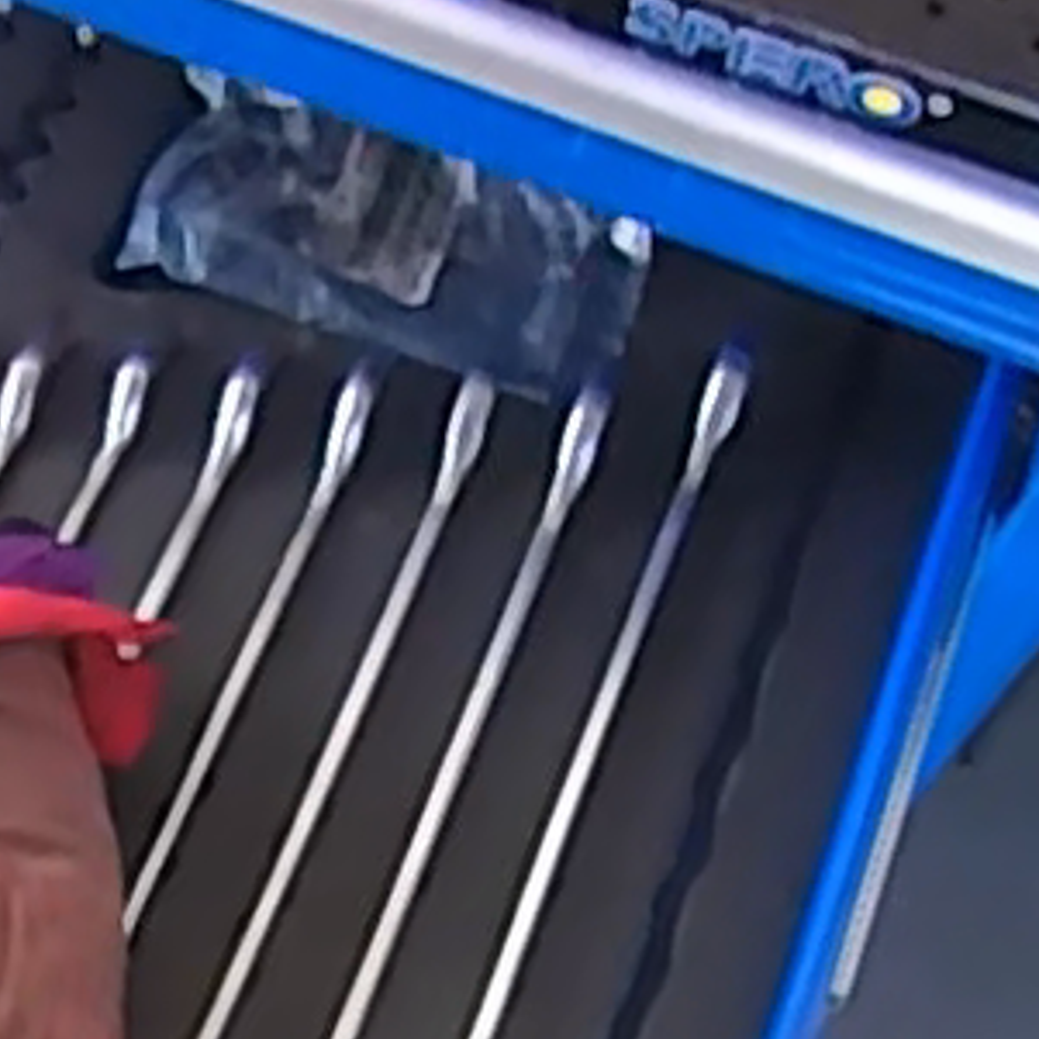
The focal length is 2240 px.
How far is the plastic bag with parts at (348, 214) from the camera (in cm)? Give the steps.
Opposite edges: (145, 170), (628, 339)
Real span: about 13.9 cm
Apparent span = sqrt((628 - 145)^2 + (339 - 170)^2) = 512 px
Distance = focal length * real span / apparent span = 2240 * 13.9 / 512 = 60.8 cm
